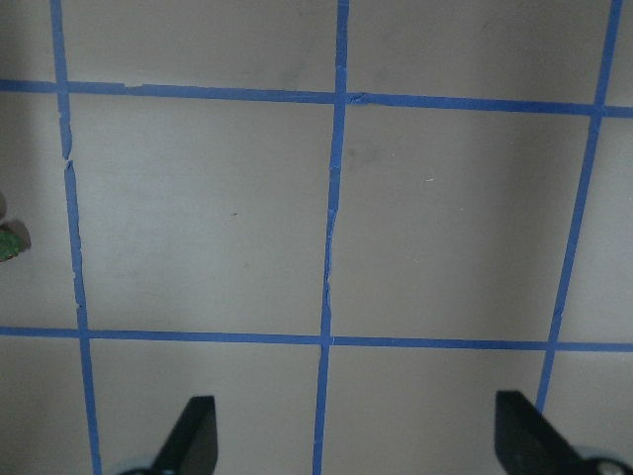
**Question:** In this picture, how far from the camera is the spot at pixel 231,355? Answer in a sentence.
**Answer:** The spot at pixel 231,355 appears at a camera distance of 47.3cm.

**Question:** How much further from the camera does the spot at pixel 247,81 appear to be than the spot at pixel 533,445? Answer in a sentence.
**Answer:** Along the optical axis, the spot at pixel 247,81 is offset behind the spot at pixel 533,445 by 28.6cm.

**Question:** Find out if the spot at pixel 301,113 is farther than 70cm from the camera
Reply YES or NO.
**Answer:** NO

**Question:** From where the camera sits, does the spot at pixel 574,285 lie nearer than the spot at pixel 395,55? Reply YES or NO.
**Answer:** NO

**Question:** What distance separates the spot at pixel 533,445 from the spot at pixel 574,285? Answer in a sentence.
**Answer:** The spot at pixel 574,285 lies at a distance from the spot at pixel 533,445 of about 40.0cm.

